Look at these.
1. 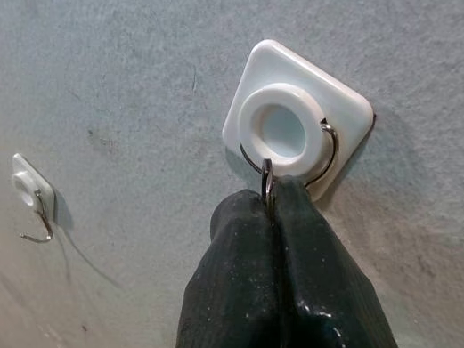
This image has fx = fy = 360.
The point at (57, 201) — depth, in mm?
258
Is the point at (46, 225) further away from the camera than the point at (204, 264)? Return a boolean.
true
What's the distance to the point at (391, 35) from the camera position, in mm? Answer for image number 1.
92
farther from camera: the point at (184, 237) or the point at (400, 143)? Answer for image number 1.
point at (184, 237)
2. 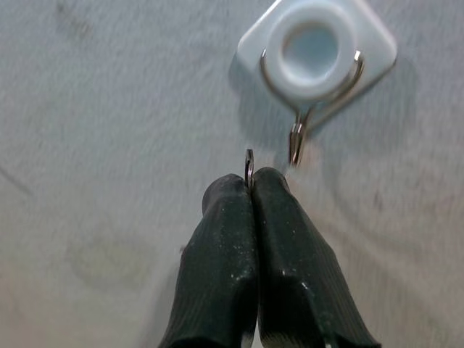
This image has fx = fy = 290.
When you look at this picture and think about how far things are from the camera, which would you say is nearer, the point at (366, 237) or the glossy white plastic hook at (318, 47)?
glossy white plastic hook at (318, 47)
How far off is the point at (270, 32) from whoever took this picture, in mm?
104
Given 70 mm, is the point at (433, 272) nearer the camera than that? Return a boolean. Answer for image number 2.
false
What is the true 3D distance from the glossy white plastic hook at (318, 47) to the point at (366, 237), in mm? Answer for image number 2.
79
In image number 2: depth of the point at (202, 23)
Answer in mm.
117
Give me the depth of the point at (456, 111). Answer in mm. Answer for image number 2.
99
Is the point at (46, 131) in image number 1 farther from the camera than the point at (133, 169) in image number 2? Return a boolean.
true
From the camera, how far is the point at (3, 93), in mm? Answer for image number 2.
169
